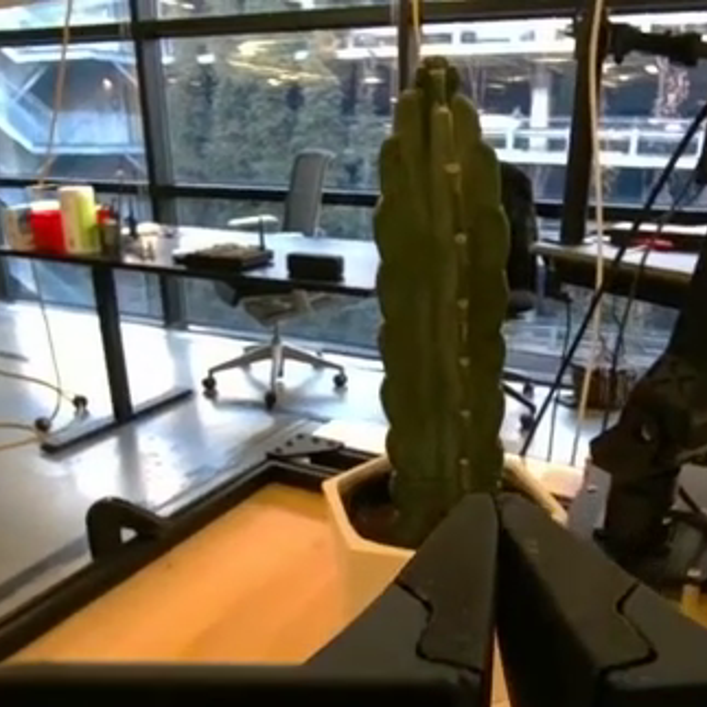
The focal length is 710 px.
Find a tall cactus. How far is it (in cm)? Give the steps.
Pixel: (438, 222)
Endpoints: (380, 303), (506, 298)
Apparent span = sqrt((506 - 380)**2 + (303 - 298)**2) = 126 px
Physical span ~ 6.6 cm
Depth = focal length * physical span / apparent span = 710 * 6.6 / 126 = 37.2 cm
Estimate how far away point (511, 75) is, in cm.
304.3
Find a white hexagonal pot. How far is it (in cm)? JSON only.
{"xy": [368, 559], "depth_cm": 37.0}
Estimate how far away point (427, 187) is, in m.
0.338
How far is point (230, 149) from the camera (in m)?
3.675
